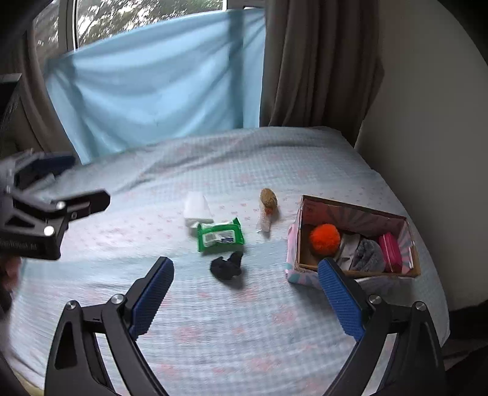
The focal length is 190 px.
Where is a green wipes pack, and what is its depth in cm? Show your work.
Location: (222, 233)
Edges: (197, 238), (241, 230)
Apparent span = √((241 − 197)² + (238 − 230)²) = 45 px
Physical span ≈ 10.9 cm
Distance from the camera = focal length × physical span ÷ apparent span = 190 × 10.9 ÷ 45 = 46.0 cm
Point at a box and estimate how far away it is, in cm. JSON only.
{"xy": [371, 223], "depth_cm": 40.7}
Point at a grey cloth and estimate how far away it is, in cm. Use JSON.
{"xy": [368, 259], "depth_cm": 35.3}
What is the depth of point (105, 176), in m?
0.64
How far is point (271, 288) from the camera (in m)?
0.39
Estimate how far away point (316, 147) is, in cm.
71.7
